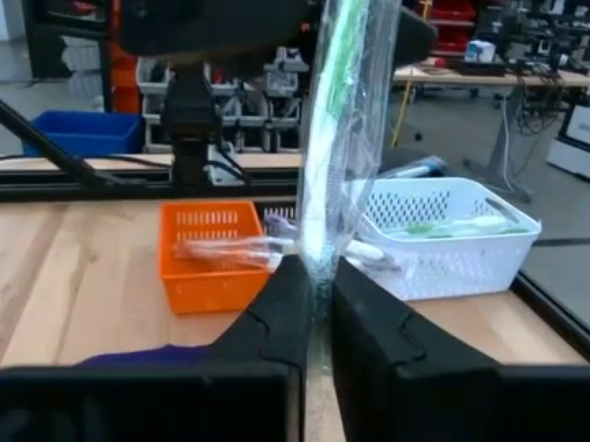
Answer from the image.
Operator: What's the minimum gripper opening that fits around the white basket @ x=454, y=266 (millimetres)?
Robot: about 187 millimetres
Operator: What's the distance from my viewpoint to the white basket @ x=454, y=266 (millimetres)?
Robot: about 466 millimetres
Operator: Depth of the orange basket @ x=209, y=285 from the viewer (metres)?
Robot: about 0.422 metres
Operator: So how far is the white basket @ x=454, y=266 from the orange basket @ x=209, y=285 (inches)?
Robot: about 10.2 inches
